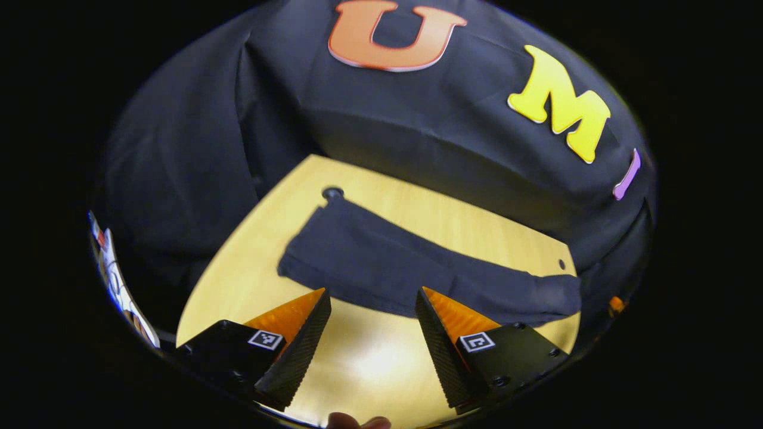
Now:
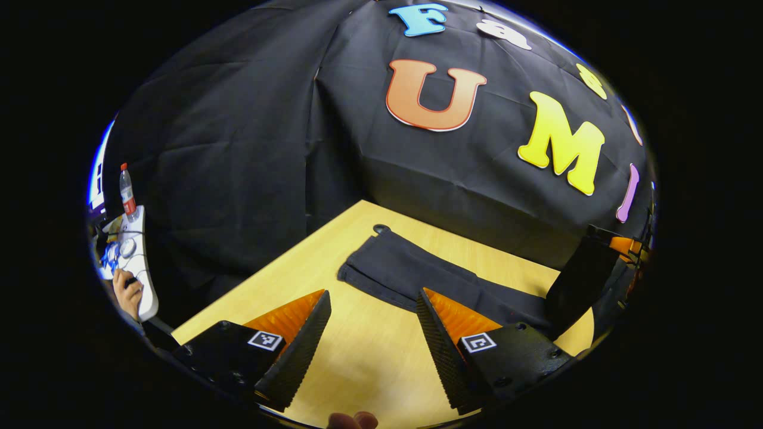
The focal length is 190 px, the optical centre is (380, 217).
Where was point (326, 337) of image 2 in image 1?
hidden
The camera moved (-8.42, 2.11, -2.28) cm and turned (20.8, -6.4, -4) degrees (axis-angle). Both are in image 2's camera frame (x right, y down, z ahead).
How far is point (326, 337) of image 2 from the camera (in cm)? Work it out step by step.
Same point in image 1: hidden, so can't triangulate
Depth by eye ≈ 23.1 cm
